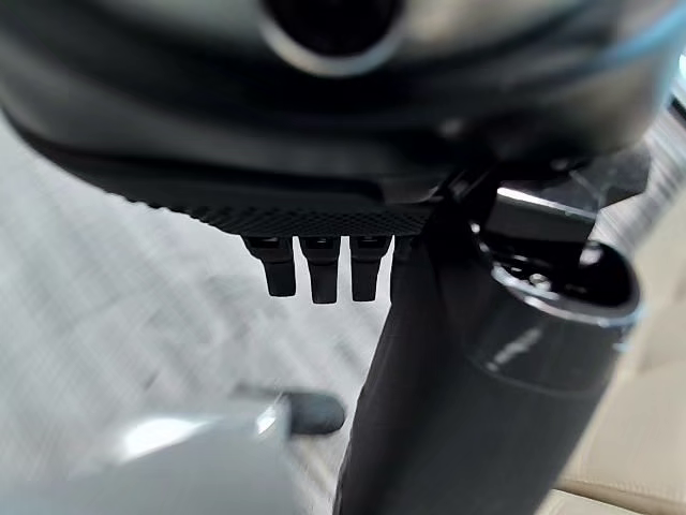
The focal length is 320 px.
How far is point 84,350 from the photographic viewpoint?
49.6 centimetres

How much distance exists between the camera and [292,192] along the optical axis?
65 mm

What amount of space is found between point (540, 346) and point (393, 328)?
0.107ft

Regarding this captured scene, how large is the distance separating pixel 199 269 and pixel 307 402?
0.293 metres

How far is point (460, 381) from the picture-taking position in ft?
0.204

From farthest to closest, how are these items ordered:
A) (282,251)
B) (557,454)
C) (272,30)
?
(282,251)
(557,454)
(272,30)

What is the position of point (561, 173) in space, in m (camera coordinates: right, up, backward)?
(0.035, 0.017, -0.057)

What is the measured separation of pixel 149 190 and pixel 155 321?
55.7cm

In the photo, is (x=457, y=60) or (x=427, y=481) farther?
(x=427, y=481)

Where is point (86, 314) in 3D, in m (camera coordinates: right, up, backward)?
(-0.428, -0.071, -0.510)

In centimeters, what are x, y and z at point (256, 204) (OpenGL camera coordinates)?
(-2.2, 1.4, -7.0)

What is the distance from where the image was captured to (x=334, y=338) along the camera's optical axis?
58.7 cm

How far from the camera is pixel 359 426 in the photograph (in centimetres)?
9.0

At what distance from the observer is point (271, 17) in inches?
1.61

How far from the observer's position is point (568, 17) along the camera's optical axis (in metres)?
0.040

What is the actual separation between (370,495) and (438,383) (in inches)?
1.63

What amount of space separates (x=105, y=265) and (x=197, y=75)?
62.9cm

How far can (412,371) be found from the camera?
7.0 cm

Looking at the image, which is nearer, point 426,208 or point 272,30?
point 272,30

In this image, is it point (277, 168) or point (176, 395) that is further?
point (176, 395)

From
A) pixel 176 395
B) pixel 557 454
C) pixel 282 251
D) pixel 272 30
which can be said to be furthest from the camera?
pixel 176 395

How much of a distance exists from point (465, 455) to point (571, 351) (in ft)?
0.098

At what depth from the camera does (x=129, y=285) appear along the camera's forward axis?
1.753ft
